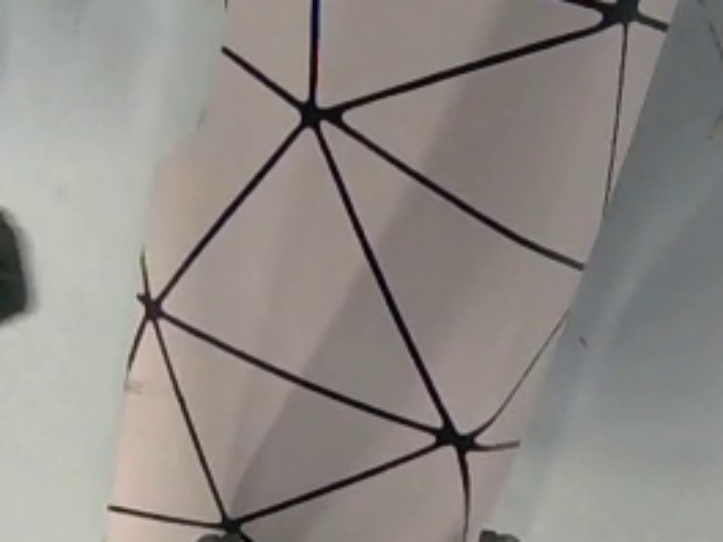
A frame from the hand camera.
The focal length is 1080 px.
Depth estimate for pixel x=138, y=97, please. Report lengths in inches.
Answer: approx. 7.0 inches
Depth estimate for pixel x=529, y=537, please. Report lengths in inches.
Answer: approx. 6.6 inches
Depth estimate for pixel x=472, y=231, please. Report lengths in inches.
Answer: approx. 5.2 inches
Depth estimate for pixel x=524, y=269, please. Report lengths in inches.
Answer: approx. 5.3 inches
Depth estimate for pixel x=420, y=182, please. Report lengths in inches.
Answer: approx. 5.2 inches
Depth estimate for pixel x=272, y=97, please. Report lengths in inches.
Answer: approx. 5.4 inches
